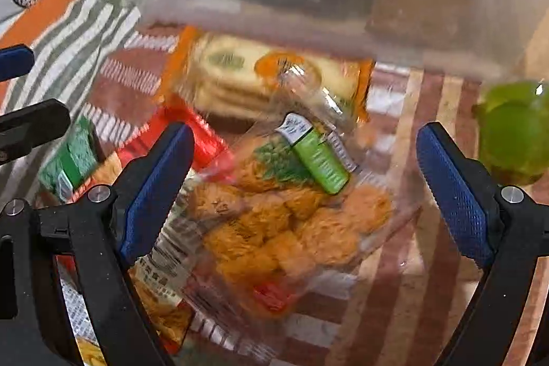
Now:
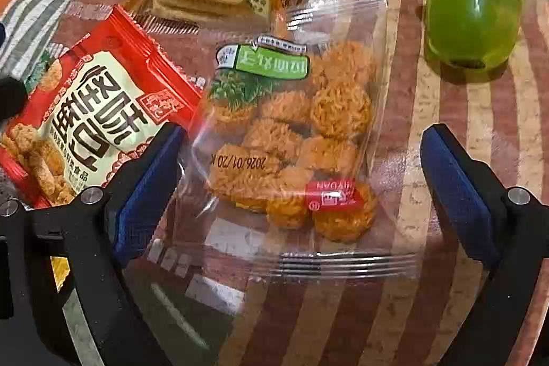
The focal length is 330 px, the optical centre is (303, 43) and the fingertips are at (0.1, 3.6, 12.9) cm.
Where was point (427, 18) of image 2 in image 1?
[482, 120]
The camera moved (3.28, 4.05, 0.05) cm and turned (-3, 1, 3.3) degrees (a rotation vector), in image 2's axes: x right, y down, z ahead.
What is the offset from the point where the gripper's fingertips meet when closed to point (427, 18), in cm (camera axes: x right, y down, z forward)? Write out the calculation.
Same point in image 1: (482, 120)
Lens distortion: too large to triangulate
Estimated depth ≈ 14.2 cm
Right of the camera ≈ 5.6 cm
Down from the camera ≈ -1.1 cm
From the fingertips = (right, down, depth) − fingertips = (5.6, -1.1, 14.2) − (0.1, 3.6, 12.9) = (5.5, -4.7, 1.3) cm
Between the fingers? no
